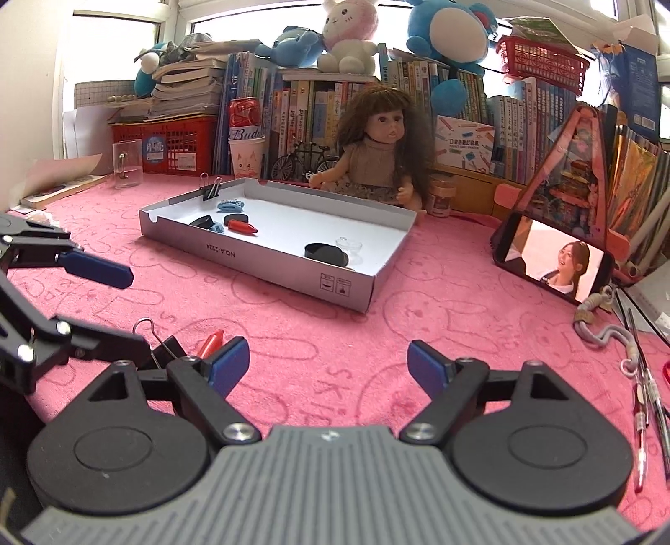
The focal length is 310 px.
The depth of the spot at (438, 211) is 53.9 centimeters.
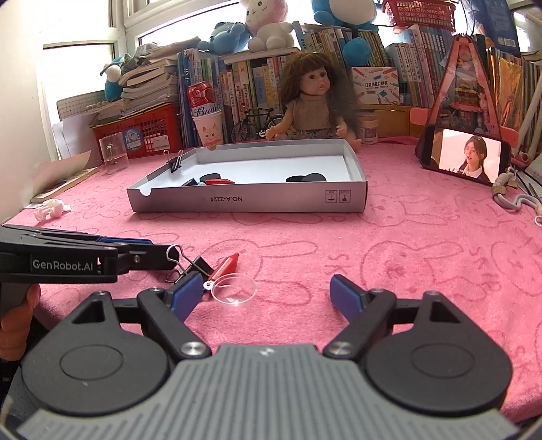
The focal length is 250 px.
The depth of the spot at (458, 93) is 30.6 centimeters.
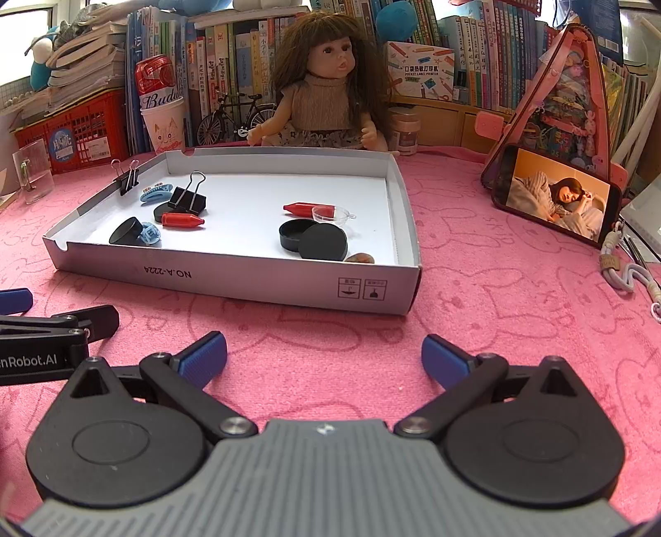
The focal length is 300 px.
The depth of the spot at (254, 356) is 15.4 centimeters.
